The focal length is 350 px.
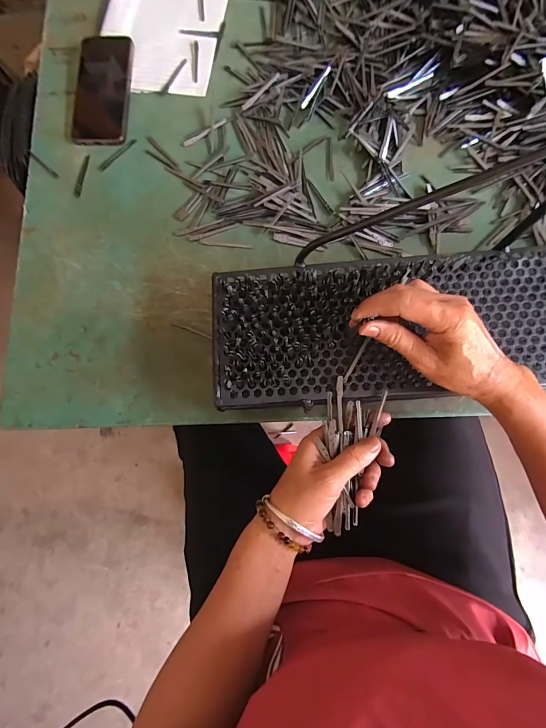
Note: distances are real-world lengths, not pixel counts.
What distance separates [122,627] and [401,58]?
1.355 metres

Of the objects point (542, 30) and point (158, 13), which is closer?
point (542, 30)

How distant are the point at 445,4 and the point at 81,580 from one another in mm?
1411

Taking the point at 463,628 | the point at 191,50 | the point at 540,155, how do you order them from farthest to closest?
the point at 191,50
the point at 463,628
the point at 540,155

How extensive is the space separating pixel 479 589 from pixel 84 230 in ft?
2.095

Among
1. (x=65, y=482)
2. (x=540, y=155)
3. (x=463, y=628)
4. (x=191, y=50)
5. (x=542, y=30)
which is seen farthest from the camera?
(x=65, y=482)

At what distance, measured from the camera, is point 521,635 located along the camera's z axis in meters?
0.320

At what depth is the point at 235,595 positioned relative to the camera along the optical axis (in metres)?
0.284

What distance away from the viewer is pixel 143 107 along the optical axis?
0.495 metres

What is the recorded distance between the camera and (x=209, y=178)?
0.464 metres

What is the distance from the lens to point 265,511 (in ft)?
0.962

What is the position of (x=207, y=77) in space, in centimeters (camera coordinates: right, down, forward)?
(-9.5, -41.5, 50.2)

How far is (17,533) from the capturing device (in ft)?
3.314

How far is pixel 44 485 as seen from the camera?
1.017 meters

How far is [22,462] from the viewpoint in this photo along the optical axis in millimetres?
1019

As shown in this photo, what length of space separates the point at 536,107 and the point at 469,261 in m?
0.242

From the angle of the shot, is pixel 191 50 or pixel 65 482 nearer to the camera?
pixel 191 50

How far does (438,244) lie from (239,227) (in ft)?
0.816

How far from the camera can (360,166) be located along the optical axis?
455mm

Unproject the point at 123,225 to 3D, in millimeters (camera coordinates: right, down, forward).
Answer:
(-200, -185, 465)

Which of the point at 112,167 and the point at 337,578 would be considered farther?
the point at 112,167

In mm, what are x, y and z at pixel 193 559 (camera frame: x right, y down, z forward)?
(-110, 268, 476)

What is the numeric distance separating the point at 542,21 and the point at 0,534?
1554 millimetres
